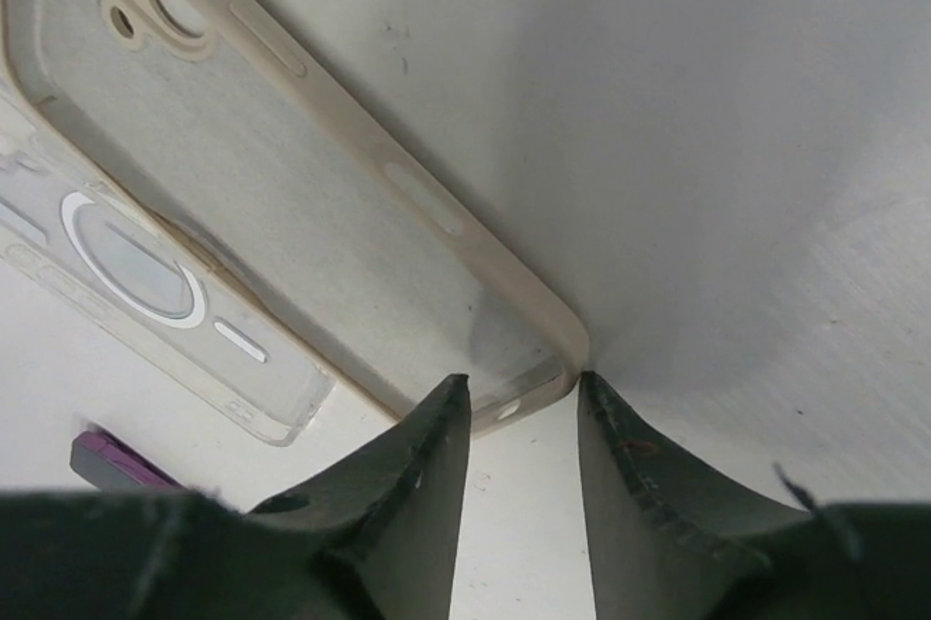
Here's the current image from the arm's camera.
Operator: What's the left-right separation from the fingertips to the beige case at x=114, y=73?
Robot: Left: 10.0cm
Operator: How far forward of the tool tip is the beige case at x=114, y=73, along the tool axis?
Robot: About 5.6cm
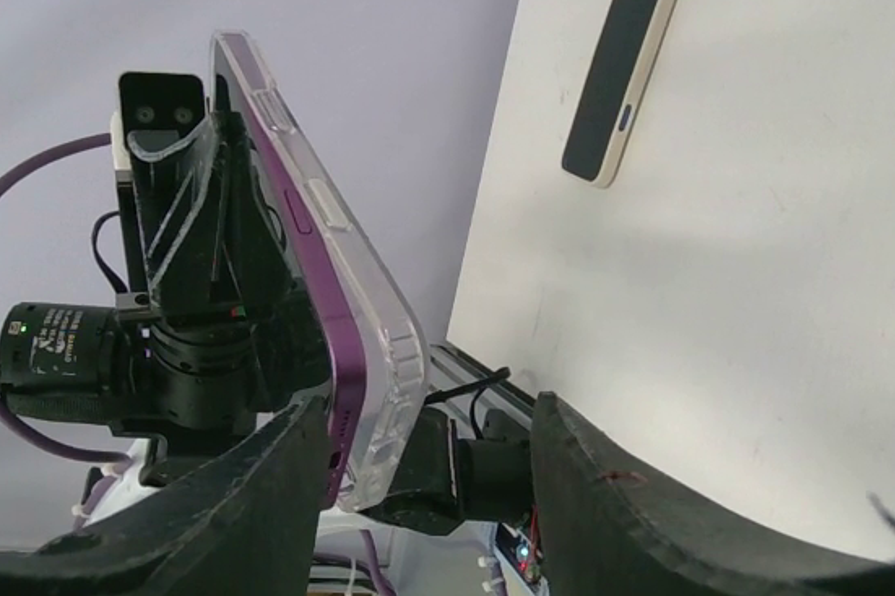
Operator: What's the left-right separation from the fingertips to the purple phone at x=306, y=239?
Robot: Left: 3.2cm
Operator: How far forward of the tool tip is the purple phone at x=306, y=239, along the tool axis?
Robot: About 4.7cm
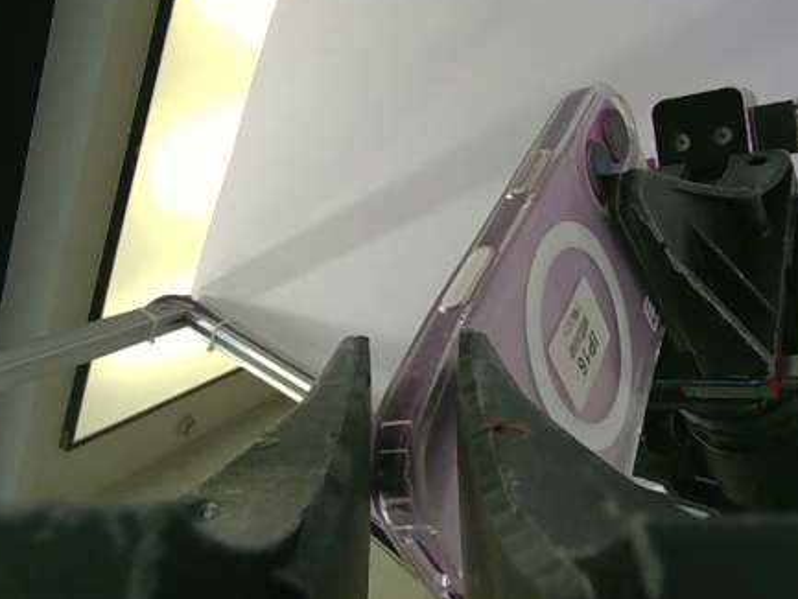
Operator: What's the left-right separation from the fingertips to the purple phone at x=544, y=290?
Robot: Right: 2.9cm
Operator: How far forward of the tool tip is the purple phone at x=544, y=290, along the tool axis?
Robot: About 3.1cm
